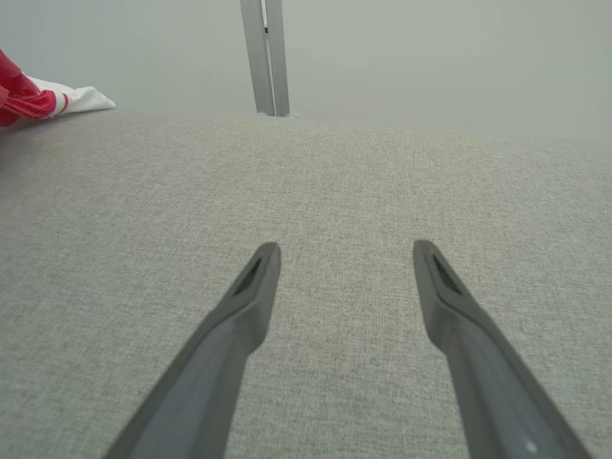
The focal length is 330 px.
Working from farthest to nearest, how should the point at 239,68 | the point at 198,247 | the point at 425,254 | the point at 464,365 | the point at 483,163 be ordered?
the point at 239,68 > the point at 483,163 > the point at 198,247 > the point at 425,254 > the point at 464,365

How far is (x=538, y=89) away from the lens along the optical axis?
595 mm

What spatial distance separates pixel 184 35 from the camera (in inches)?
26.31

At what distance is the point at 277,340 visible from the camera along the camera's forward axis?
0.539ft

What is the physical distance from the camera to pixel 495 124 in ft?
2.13

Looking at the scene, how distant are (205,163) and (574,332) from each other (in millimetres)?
283

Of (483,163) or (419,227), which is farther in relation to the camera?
(483,163)

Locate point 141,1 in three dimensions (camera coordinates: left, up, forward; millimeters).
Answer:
(317, 438, 644)

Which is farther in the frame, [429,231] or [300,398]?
[429,231]

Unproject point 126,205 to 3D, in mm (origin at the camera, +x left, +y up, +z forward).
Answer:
(129, 17, 249)

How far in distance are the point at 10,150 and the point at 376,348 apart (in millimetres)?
391

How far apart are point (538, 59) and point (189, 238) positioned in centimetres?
68.8

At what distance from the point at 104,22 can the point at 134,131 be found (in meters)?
0.51

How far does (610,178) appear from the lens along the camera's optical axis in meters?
0.27

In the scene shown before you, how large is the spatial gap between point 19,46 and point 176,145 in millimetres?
741

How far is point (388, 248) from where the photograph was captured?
20.5 cm

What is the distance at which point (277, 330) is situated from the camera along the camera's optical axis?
0.17 metres

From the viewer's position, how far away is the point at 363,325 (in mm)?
167

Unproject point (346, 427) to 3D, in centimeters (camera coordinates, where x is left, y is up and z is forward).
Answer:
(-1.7, -8.1, 13.6)

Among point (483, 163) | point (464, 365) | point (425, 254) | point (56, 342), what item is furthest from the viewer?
point (483, 163)

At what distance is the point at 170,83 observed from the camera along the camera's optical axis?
2.428 feet

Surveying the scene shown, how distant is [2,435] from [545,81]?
819mm

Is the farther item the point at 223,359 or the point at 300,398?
the point at 300,398
